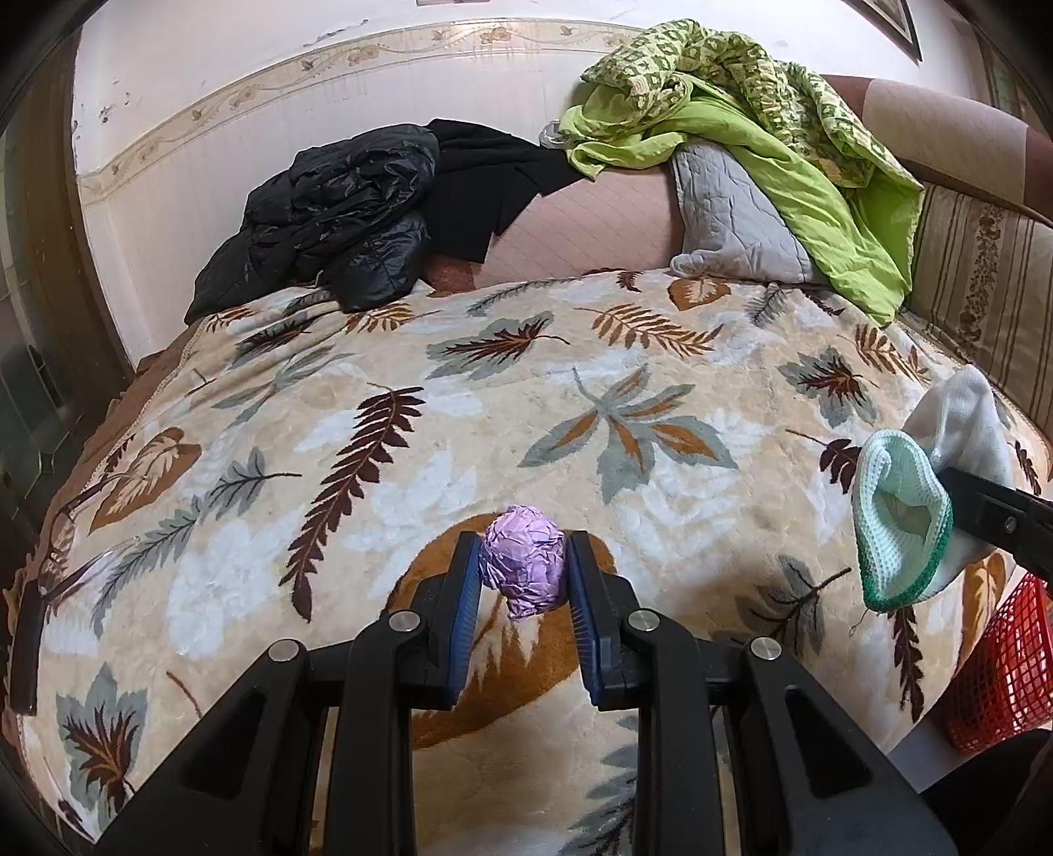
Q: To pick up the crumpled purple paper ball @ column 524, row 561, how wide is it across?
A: About 24 mm
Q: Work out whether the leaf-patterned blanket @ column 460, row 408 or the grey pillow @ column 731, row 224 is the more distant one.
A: The grey pillow
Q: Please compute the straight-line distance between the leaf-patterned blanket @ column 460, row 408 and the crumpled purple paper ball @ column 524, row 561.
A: About 246 mm
